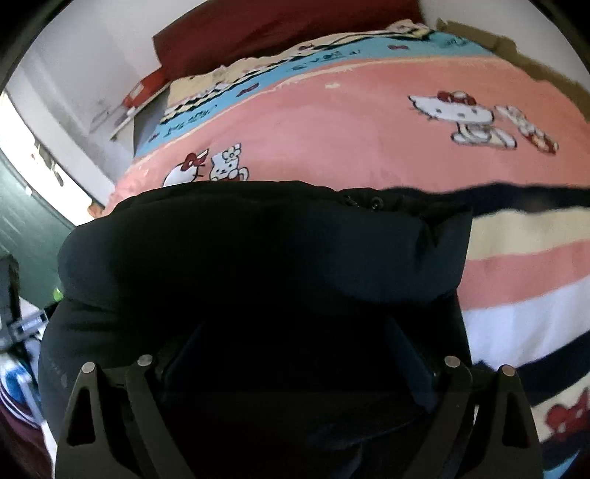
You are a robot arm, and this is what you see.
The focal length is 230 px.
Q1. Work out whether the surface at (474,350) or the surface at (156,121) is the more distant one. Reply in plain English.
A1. The surface at (156,121) is the more distant one.

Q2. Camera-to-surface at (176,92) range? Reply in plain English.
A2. Around 894 mm.

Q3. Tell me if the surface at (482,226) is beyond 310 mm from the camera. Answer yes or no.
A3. No

